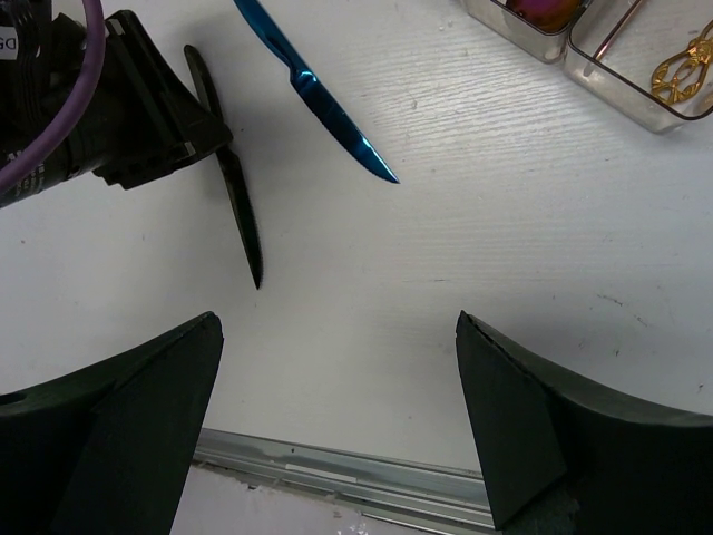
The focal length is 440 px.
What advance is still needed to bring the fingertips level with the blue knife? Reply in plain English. 23.8 cm forward.
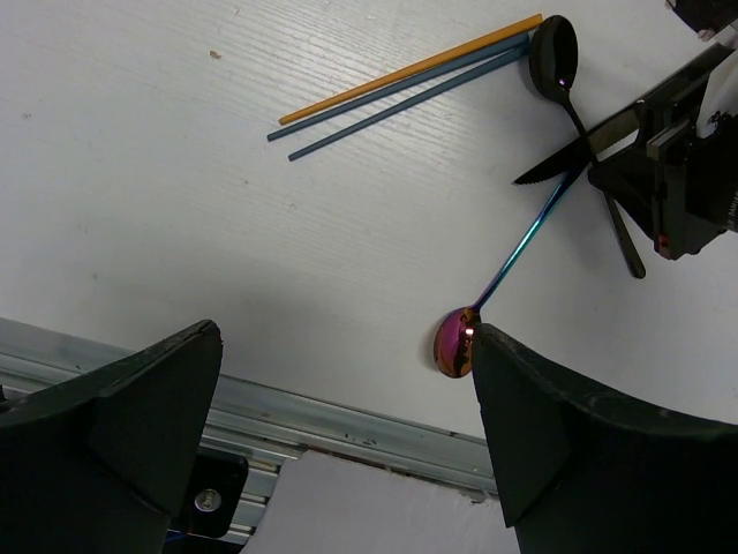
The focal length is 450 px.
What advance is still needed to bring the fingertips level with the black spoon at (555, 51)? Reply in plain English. 21.7 cm forward.
